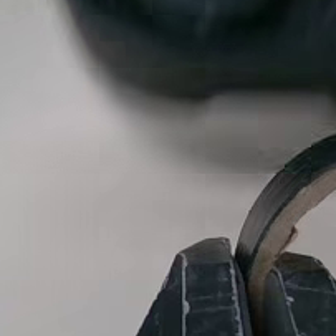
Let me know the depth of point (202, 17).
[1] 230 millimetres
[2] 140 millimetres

[2] 140 millimetres

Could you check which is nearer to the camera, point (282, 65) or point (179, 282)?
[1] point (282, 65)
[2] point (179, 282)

[2] point (179, 282)

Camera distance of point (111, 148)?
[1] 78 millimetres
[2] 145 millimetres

[2] 145 millimetres

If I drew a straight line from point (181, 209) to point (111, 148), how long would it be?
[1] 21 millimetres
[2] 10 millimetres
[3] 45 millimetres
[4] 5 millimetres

[1] 21 millimetres

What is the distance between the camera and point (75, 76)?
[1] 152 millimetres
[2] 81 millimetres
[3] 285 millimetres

[1] 152 millimetres

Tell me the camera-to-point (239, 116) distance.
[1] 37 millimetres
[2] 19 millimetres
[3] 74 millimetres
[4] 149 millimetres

[4] 149 millimetres

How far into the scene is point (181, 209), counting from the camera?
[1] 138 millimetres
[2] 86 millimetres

[1] 138 millimetres

